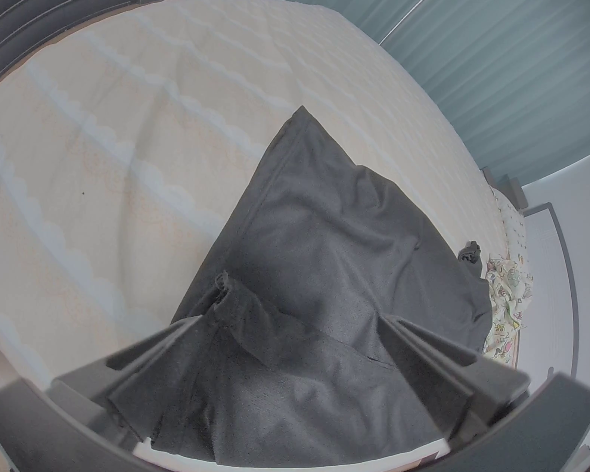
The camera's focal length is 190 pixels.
**What's the depth of the spot at pixel (414, 205) in this frame?**
226mm

**Is the spot at pixel (261, 91) nearer to the camera than the spot at pixel (171, 238), or the other way round?**
the spot at pixel (171, 238)

**What depth would a depth sensor at the camera report for the spot at pixel (262, 88)?**
188mm

**Which is the more distant of the spot at pixel (442, 185) and the spot at pixel (255, 119)?**
the spot at pixel (442, 185)

